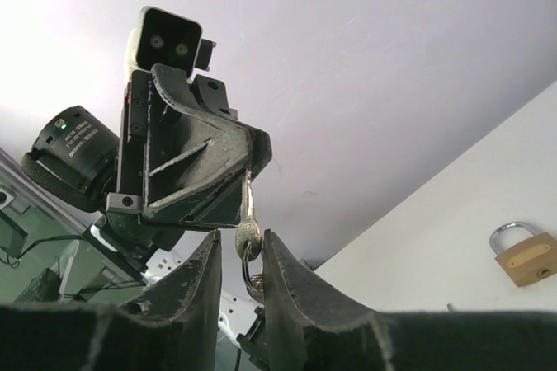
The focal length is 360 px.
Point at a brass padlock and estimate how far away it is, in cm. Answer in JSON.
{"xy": [535, 257], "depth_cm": 42.6}
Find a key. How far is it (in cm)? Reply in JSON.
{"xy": [249, 234], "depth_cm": 13.7}
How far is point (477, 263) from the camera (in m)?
0.500
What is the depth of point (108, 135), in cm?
28.4
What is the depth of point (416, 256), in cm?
59.2
